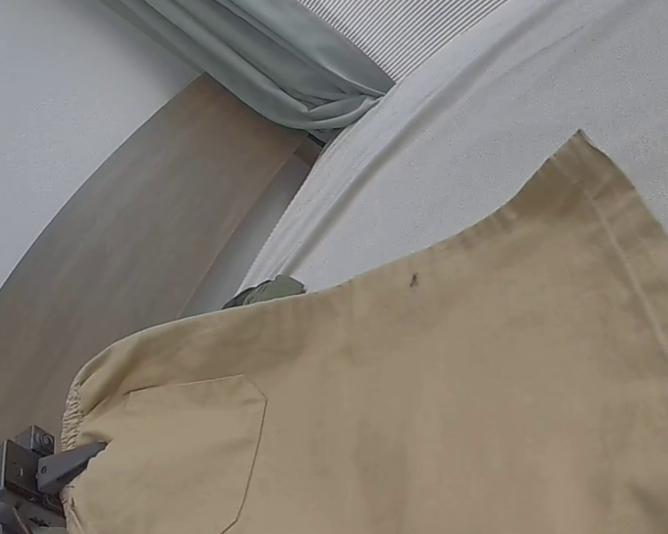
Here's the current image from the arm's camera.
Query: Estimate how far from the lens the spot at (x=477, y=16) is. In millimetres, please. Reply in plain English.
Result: Along the camera's viewing axis, the spot at (x=477, y=16) is 1093 mm out.
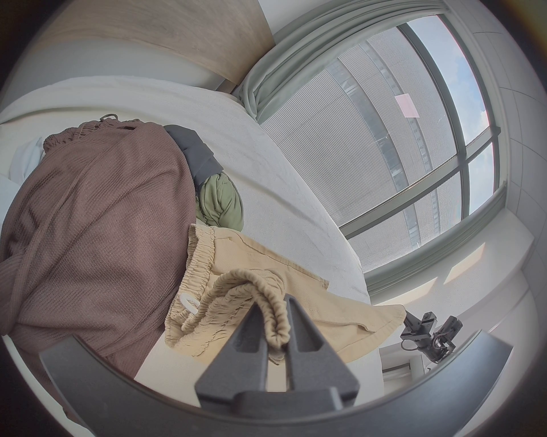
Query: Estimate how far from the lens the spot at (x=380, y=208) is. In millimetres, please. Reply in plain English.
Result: Along the camera's viewing axis, the spot at (x=380, y=208) is 1268 mm out.
